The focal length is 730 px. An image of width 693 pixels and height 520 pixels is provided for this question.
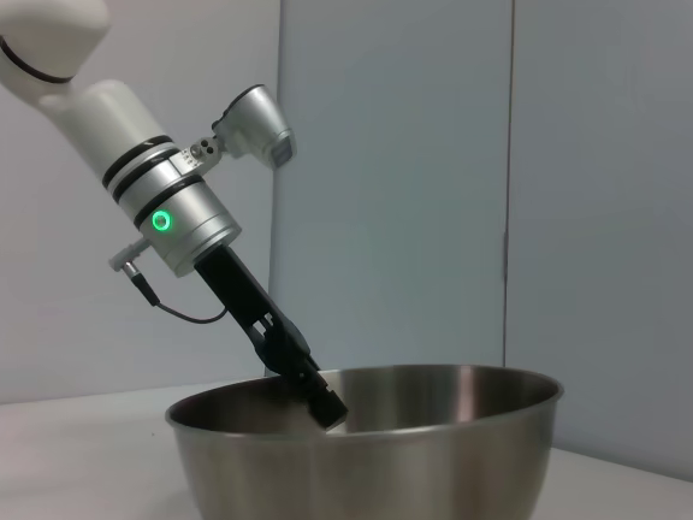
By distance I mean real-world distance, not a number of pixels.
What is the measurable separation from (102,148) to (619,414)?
0.48 m

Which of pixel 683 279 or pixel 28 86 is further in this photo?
pixel 683 279

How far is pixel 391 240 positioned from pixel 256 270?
0.831ft

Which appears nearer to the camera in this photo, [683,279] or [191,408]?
[191,408]

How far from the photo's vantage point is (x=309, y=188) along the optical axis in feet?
3.22

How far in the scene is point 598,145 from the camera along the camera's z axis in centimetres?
65.8

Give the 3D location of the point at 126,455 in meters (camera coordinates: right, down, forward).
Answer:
(-0.188, 0.168, 0.633)

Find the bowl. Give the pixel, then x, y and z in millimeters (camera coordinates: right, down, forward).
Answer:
(369,476), at (10, 96, 325)

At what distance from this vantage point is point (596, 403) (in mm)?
658

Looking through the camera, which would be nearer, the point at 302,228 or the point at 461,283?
the point at 461,283

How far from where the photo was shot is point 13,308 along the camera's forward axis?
80.7 cm

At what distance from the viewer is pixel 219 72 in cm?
97.3

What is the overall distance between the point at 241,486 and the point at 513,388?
0.21 metres

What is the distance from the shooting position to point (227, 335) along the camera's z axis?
39.29 inches

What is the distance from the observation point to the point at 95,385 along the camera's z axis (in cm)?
87.3

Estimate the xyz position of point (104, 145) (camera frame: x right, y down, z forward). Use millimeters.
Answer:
(-158, -75, 481)

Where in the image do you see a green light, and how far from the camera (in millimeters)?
(159, 223), 478 millimeters

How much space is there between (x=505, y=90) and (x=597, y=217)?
0.551ft

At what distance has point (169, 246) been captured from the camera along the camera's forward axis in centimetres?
47.9
